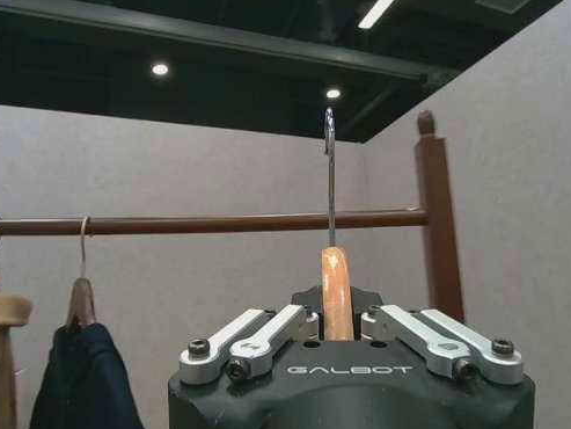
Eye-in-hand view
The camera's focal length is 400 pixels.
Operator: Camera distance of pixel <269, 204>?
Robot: about 1.94 m
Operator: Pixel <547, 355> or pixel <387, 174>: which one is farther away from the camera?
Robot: pixel <387, 174>
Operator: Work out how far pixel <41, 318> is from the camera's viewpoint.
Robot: about 1.64 m
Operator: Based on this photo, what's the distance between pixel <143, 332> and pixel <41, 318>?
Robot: about 0.43 m
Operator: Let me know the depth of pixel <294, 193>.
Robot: about 2.05 m
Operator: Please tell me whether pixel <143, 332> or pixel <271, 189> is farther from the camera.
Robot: pixel <271, 189>
